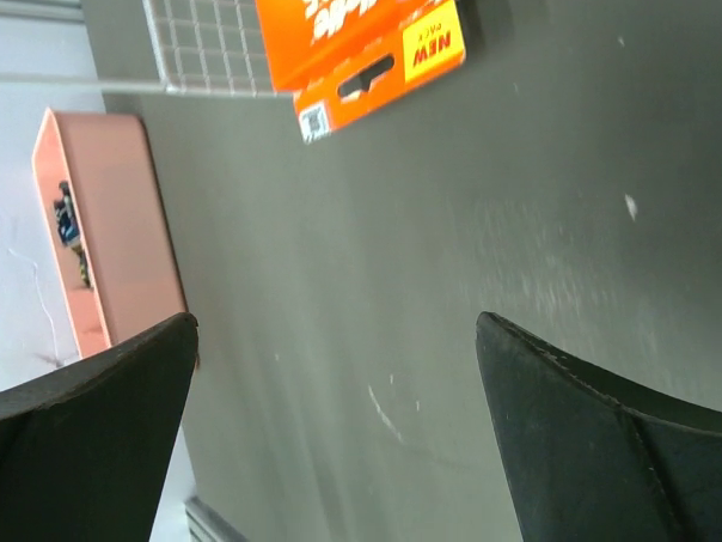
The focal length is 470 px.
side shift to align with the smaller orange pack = right 0.8 cm
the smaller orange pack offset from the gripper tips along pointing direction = 10.1 cm
